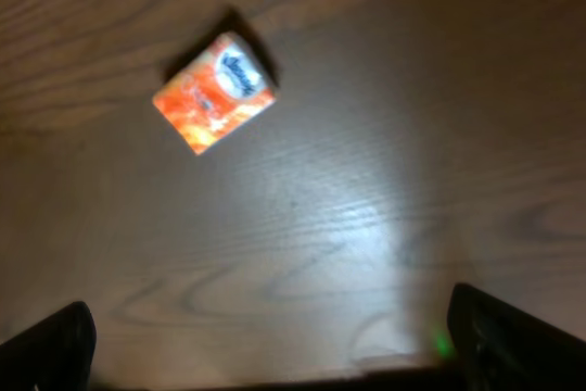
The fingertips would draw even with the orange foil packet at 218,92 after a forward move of 17.1 cm.
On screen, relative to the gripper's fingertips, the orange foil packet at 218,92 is higher.
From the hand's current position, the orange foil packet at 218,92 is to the left.
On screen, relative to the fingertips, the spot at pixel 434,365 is lower.
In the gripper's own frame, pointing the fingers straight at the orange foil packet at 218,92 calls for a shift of 2.9 cm to the left and 3.5 cm up.
